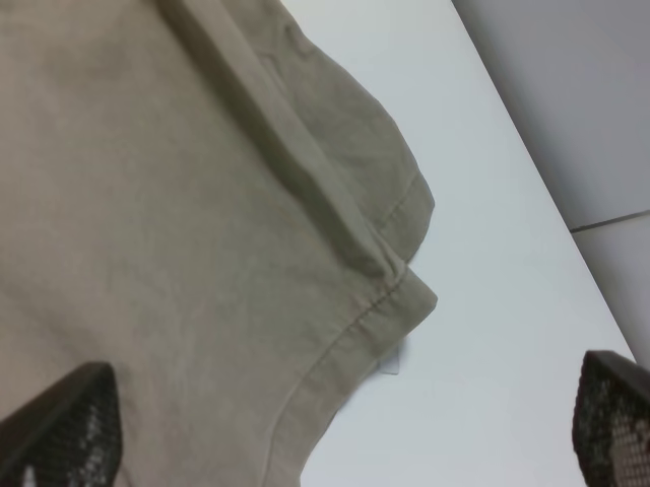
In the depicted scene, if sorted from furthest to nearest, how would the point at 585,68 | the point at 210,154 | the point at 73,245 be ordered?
the point at 585,68 → the point at 210,154 → the point at 73,245

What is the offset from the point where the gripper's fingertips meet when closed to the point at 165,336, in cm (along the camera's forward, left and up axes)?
(12.0, 6.6, -0.4)

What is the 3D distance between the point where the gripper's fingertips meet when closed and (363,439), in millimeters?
175

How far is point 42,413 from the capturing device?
9.5 centimetres

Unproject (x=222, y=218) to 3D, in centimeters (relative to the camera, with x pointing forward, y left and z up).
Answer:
(26.3, 4.3, 1.2)

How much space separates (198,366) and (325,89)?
0.479 feet

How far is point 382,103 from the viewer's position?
1.077 feet

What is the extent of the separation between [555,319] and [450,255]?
8.6 centimetres

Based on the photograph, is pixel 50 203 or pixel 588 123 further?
pixel 588 123

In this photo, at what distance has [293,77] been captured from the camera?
294 mm

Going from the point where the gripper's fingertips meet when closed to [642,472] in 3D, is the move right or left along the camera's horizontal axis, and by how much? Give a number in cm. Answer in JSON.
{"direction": "right", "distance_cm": 4.6}

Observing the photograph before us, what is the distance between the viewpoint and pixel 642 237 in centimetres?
37.3

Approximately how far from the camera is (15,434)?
8.9 cm

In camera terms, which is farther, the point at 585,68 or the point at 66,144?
the point at 585,68

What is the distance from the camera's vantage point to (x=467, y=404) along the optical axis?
1.052 ft

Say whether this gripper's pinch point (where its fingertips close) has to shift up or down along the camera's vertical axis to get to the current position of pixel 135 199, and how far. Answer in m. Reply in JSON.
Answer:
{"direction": "up", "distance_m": 0.050}

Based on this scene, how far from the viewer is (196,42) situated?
0.849 ft

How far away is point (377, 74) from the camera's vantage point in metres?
0.330

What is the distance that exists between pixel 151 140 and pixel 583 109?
250 millimetres

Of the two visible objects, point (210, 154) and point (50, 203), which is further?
point (210, 154)

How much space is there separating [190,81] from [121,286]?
93mm

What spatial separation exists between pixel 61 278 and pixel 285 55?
148 mm

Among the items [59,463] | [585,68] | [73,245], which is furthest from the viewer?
[585,68]

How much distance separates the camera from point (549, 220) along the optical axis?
1.251ft

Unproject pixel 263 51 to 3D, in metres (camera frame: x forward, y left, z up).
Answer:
(0.288, 0.027, 0.092)

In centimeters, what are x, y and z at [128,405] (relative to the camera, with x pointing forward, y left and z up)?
(22.1, 6.9, -5.7)

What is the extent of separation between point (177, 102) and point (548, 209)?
9.42 inches
